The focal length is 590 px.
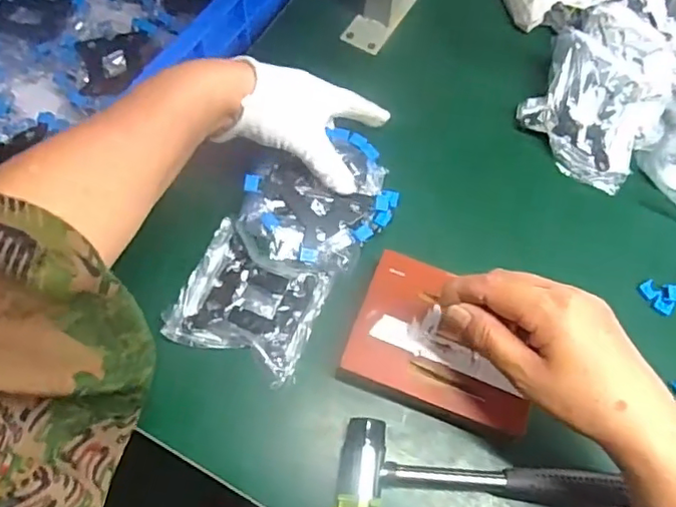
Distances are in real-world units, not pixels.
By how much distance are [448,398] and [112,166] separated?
0.272 metres

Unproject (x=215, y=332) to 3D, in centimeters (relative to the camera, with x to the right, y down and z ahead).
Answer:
(-9.4, 6.0, 45.9)

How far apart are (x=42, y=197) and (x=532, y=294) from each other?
28.4 centimetres

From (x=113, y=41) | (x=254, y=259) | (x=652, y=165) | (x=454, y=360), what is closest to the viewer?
(x=454, y=360)

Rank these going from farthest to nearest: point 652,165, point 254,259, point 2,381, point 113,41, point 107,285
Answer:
1. point 113,41
2. point 652,165
3. point 254,259
4. point 107,285
5. point 2,381

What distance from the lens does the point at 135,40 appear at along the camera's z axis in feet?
1.967

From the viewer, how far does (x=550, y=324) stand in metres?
0.338

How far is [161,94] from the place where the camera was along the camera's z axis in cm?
39.1

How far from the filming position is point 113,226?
1.191ft

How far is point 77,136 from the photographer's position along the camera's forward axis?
359 mm

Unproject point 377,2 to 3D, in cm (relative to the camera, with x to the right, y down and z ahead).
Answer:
(3.9, -24.5, 57.3)

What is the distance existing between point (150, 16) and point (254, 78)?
275 millimetres

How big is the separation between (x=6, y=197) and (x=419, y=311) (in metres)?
0.280

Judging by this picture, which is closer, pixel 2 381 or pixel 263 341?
pixel 2 381

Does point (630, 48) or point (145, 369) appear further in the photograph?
point (630, 48)

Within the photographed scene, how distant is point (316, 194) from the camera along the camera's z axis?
483mm

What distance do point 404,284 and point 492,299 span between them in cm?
10.5

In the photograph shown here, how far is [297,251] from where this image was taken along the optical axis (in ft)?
1.530

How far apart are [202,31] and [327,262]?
9.31 inches

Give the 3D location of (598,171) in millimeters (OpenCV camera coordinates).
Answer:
(235, -74, 530)

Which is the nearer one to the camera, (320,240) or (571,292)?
(571,292)

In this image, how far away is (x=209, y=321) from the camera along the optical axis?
0.462m

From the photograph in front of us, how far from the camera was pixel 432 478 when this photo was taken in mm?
413
